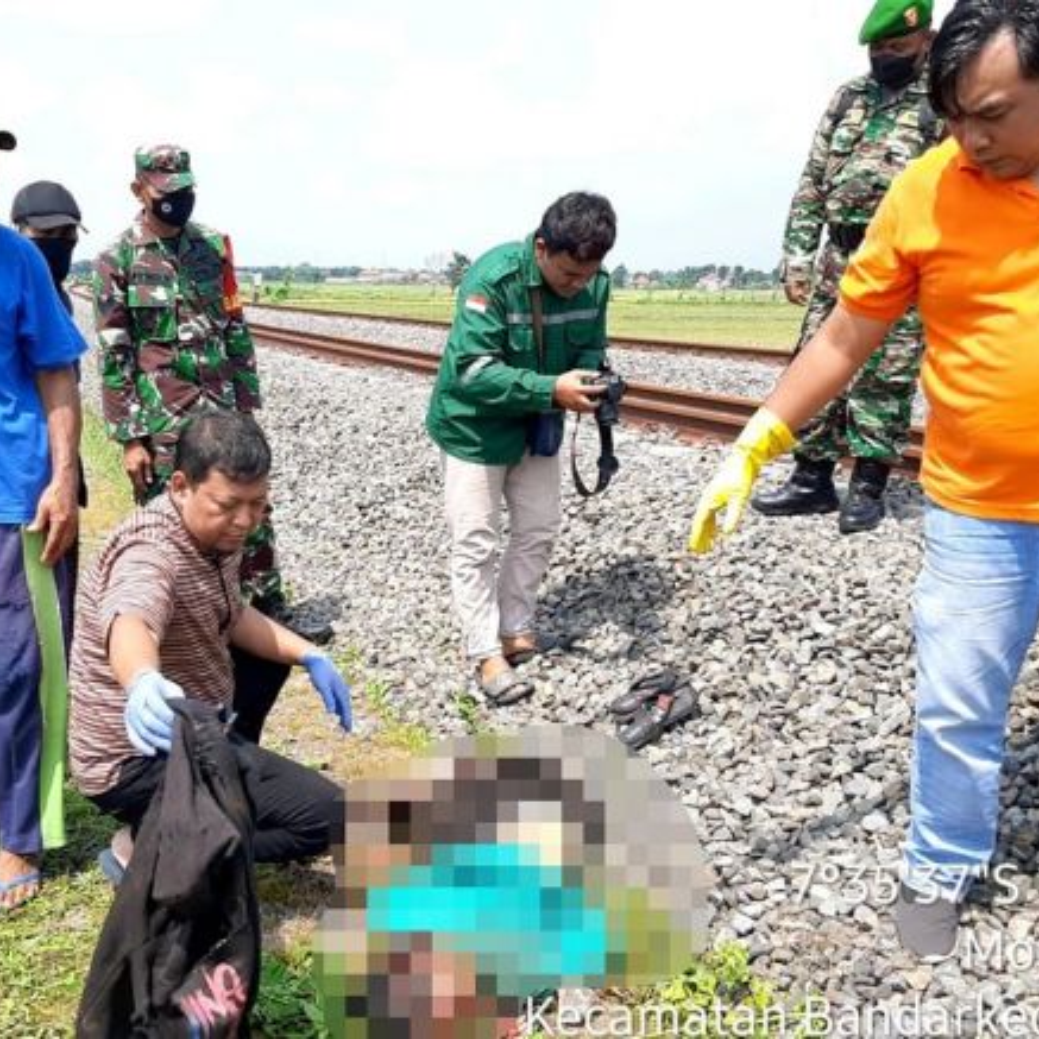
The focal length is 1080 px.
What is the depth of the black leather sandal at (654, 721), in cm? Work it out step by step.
Edges: (620, 739), (695, 691)
Real span: about 33.1 cm
Apparent span = sqrt((695 - 620)^2 + (739 - 691)^2) = 89 px
Depth = focal length * real span / apparent span = 1080 * 33.1 / 89 = 401.7 cm
